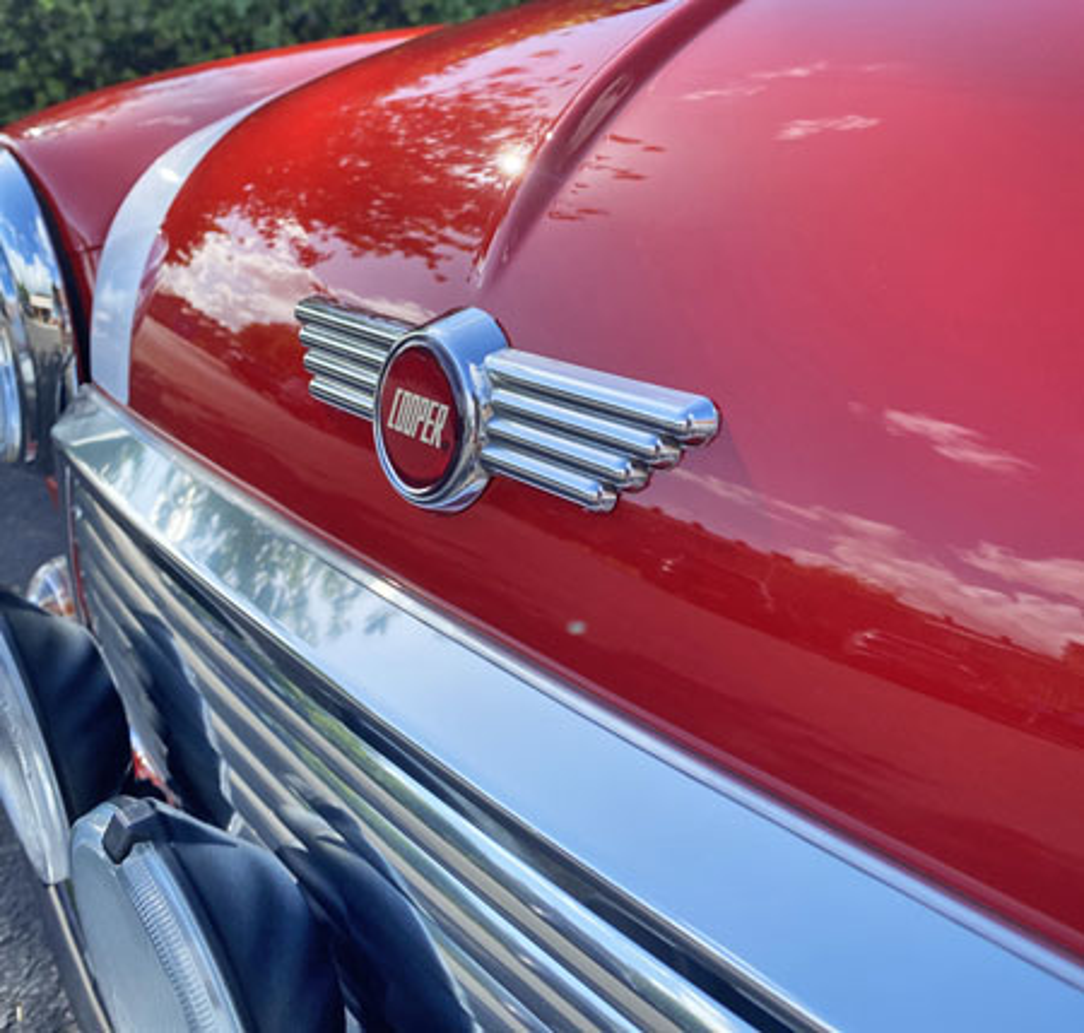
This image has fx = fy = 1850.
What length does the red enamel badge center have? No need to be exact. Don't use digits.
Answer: Forty-two millimetres
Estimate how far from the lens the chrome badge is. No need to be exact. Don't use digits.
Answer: Five hundred thirty-three millimetres
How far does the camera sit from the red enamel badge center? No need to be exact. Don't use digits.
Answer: Five hundred forty-nine millimetres
